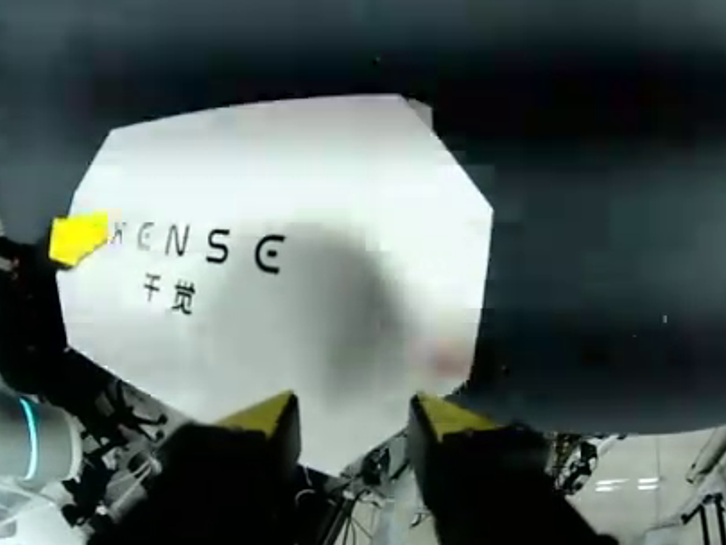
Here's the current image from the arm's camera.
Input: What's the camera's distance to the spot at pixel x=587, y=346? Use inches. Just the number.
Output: 7.3
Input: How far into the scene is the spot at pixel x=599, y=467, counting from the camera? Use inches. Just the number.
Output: 46.9
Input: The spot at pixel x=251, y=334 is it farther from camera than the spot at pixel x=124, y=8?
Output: no
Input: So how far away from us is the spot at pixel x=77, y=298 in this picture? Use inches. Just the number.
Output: 7.6
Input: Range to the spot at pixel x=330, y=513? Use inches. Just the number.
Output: 51.0
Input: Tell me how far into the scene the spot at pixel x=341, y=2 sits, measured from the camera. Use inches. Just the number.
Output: 5.9
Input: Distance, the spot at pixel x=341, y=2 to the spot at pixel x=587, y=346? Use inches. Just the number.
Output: 9.0
